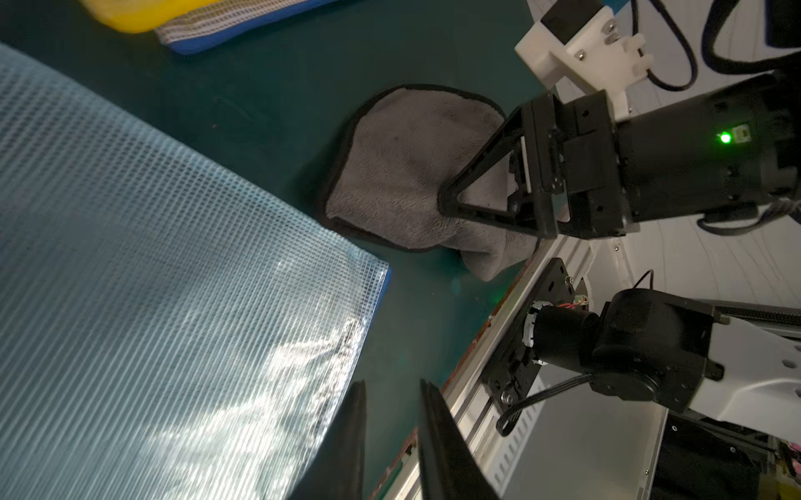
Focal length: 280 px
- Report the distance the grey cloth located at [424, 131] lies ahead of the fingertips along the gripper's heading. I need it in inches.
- about 6.3 inches
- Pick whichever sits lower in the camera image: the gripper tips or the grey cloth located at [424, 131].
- the gripper tips
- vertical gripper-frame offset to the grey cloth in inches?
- 2.6 inches up
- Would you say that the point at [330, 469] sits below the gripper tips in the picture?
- yes
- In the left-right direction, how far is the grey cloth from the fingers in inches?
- 0.8 inches right
